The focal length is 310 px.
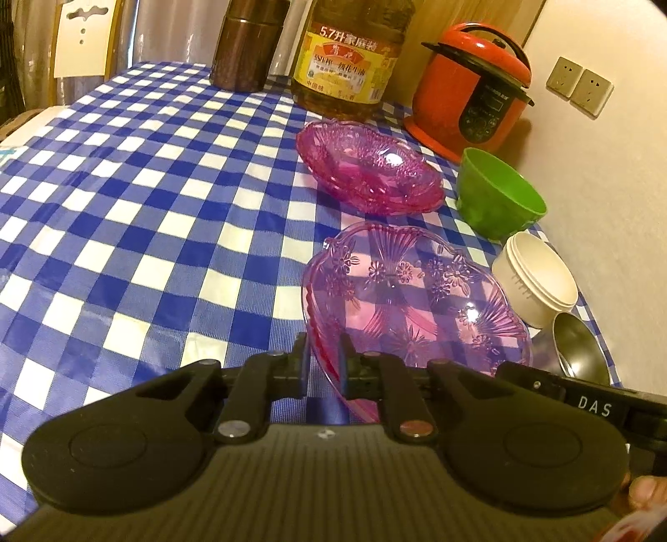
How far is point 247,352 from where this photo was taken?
0.193 m

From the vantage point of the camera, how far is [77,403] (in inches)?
4.96

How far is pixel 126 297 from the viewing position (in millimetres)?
186

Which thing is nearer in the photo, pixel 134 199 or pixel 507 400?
pixel 507 400

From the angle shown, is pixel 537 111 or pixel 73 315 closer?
pixel 73 315

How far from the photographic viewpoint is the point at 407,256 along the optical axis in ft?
0.793

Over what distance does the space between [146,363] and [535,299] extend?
349mm

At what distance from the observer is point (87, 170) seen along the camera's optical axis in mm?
249

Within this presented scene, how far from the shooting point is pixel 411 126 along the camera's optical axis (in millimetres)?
570

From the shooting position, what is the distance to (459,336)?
0.720ft

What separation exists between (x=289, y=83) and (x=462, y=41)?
37.3 centimetres

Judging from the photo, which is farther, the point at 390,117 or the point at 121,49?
the point at 121,49

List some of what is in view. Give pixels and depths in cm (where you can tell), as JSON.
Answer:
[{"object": "clear pink glass plate", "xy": [417, 300]}, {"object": "brown canister", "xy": [245, 46], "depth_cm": 43.3}, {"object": "green bowl", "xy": [499, 194], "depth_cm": 32.6}, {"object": "steel bowl", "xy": [579, 348], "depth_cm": 25.4}, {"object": "checked tablecloth", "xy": [124, 200], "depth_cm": 24.1}, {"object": "red rice cooker", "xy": [470, 88], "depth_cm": 43.0}]

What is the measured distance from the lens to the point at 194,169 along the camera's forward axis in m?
0.302

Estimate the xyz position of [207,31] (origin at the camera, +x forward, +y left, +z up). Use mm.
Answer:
(1084, 555, 1098)

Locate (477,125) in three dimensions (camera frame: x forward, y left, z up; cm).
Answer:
(46.8, -27.2, 24.6)

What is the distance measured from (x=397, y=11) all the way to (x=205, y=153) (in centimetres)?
37.7

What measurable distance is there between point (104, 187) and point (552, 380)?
1.262 feet
